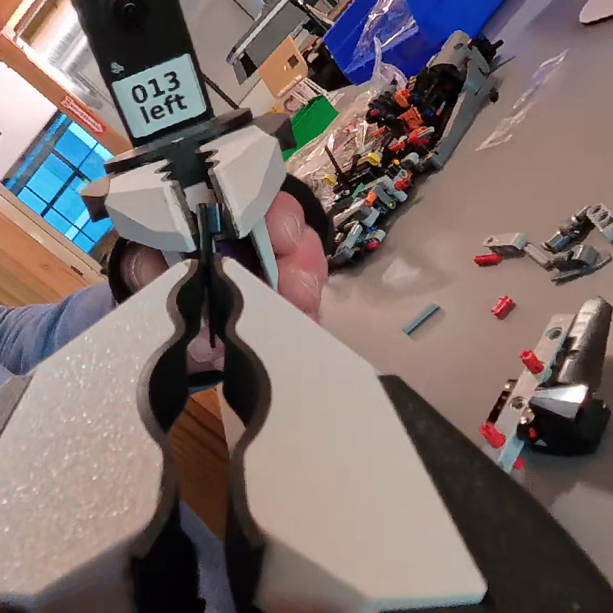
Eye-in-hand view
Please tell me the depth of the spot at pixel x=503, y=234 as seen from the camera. 33.5 cm
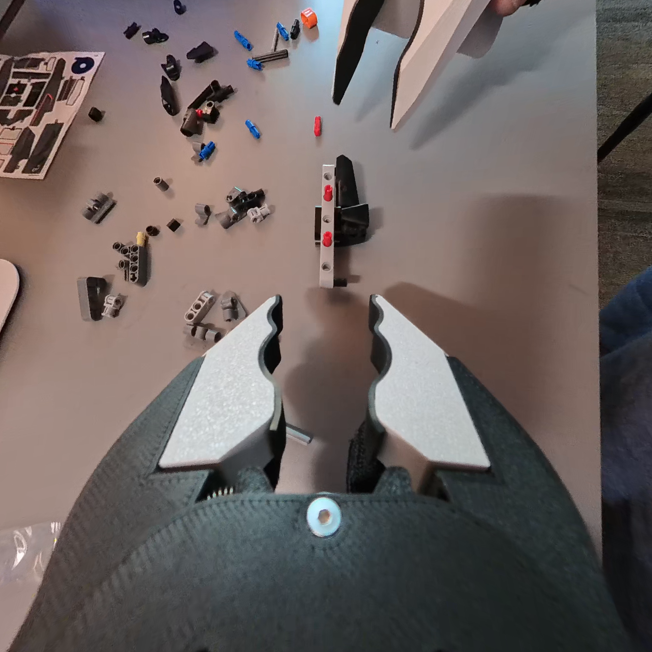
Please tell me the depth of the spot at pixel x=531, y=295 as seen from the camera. 15.9 cm
